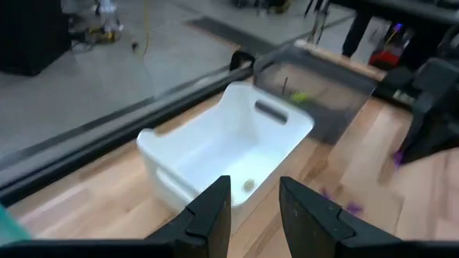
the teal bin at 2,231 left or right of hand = left
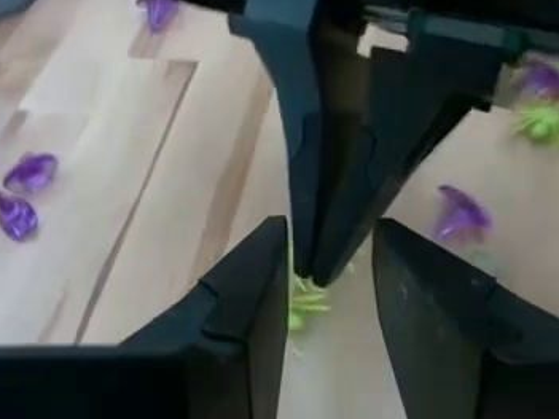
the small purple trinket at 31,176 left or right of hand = left
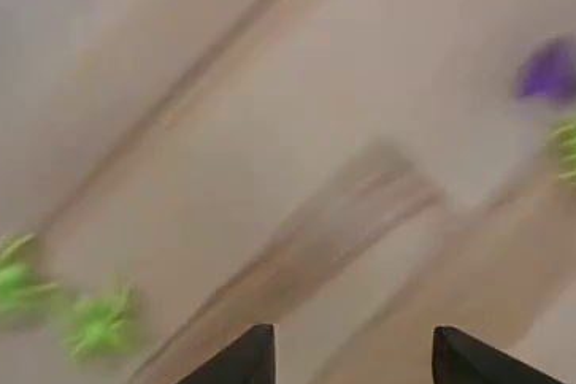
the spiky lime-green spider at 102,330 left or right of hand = left
